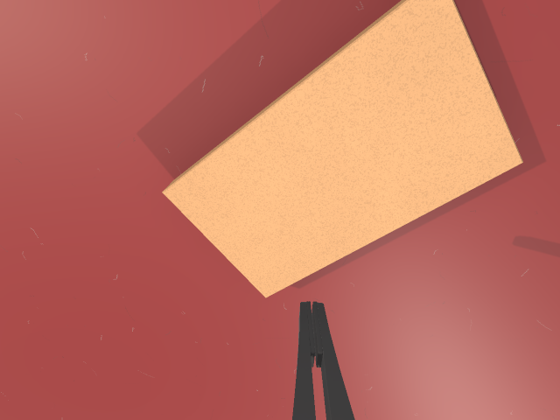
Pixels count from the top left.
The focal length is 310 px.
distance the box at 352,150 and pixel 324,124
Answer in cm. 2.2 cm
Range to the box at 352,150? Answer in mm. 177 mm
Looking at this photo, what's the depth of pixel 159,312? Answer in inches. 11.1 in
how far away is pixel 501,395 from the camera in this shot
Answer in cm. 30.3 cm
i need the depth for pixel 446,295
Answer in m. 0.249 m
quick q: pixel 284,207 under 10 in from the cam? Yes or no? yes
